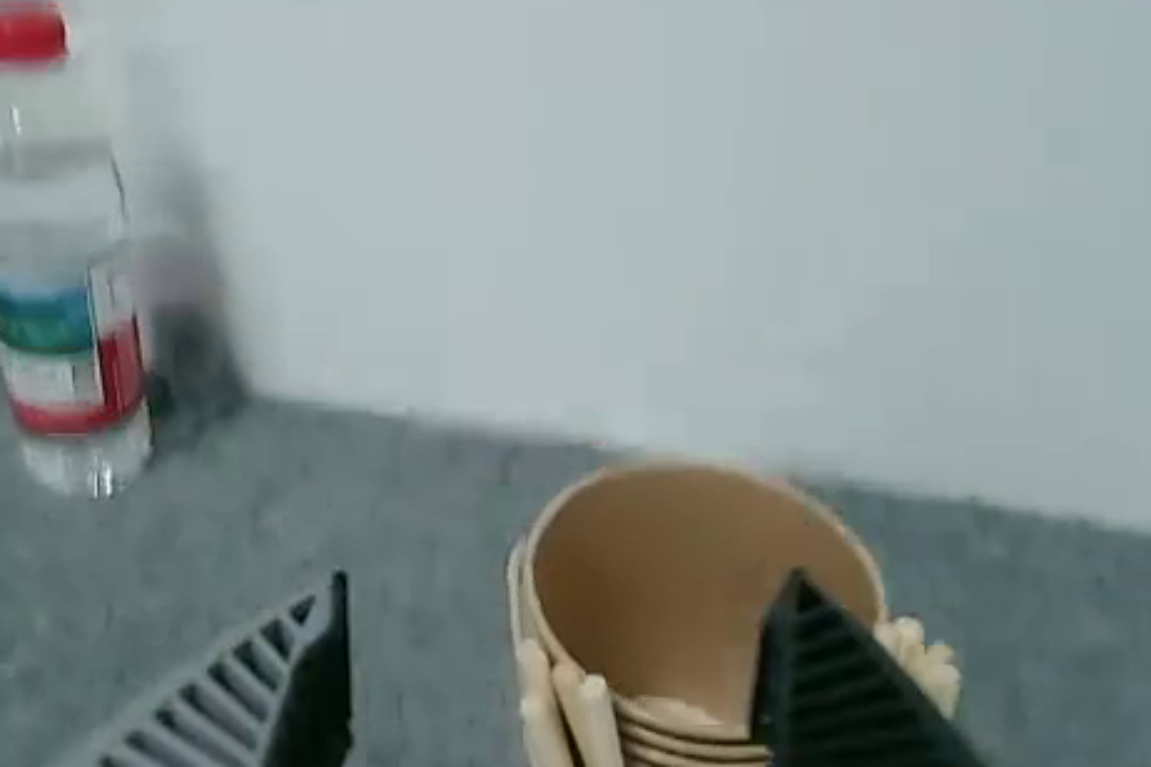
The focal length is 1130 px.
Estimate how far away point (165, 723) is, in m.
0.101
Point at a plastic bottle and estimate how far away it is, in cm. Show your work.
Position in the image: (43, 175)
Opposite edges: (19, 6), (89, 494)
Size in pixels = sqrt((89 - 19)^2 + (494 - 6)^2) = 493 px
Real size: about 19.5 cm
Depth = focal length * real size / size in pixels = 1130 * 19.5 / 493 = 44.7 cm
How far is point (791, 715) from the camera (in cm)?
10.1
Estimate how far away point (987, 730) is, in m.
0.379
